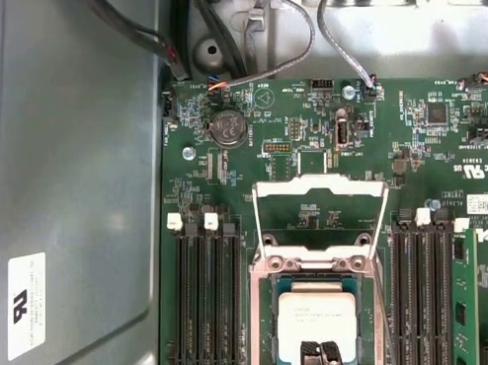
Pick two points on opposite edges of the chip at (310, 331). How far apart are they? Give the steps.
Real span: about 4.4 cm
Edges: (277, 331), (356, 331)
Span in pixels = 356 - 277 = 79 px
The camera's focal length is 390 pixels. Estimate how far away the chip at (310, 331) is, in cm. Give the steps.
Distance from the camera = focal length * real span / span in pixels = 390 * 4.4 / 79 = 21.7 cm
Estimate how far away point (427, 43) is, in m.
0.25
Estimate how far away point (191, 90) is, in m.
0.23
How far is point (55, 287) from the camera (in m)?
0.14
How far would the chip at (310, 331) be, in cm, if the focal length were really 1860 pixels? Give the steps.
Distance from the camera = focal length * real span / span in pixels = 1860 * 4.4 / 79 = 103.6 cm
